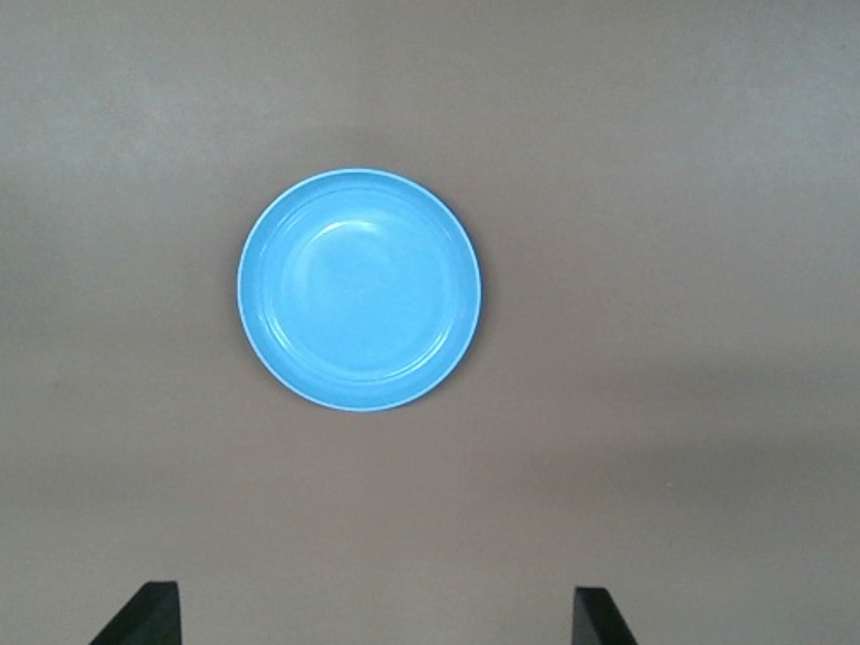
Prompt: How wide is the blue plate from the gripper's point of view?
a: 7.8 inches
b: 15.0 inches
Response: a

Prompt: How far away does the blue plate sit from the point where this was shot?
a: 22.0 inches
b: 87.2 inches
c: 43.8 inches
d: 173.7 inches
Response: a

